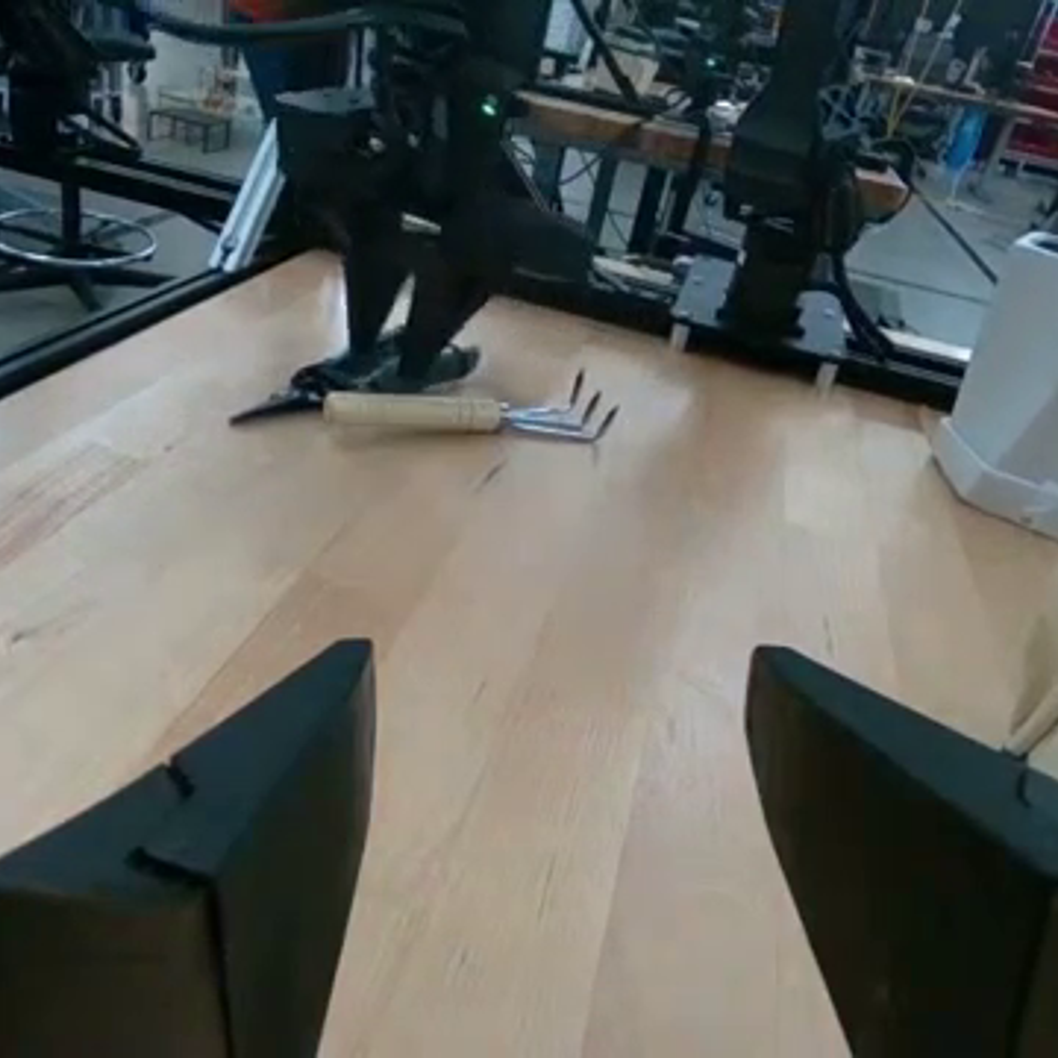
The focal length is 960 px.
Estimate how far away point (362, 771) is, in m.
0.10
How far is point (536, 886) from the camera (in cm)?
26.5
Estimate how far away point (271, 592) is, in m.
0.36
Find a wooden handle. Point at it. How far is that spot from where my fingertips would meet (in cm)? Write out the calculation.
Where the fingertips would meet: pixel (575, 686), depth ≈ 10.9 cm
Wooden handle: pixel (354, 409), depth ≈ 47.1 cm
Forward = object depth - fingertip depth = 47.1 - 10.9 = 36.2 cm
Right of the fingertips ≈ -7.4 cm
Down from the fingertips ≈ -7.5 cm
Distance = sqrt(forward^2 + right^2 + down^2) = sqrt(36.2^2 + (-7.4)^2 + (-7.5)^2) = 37.7 cm
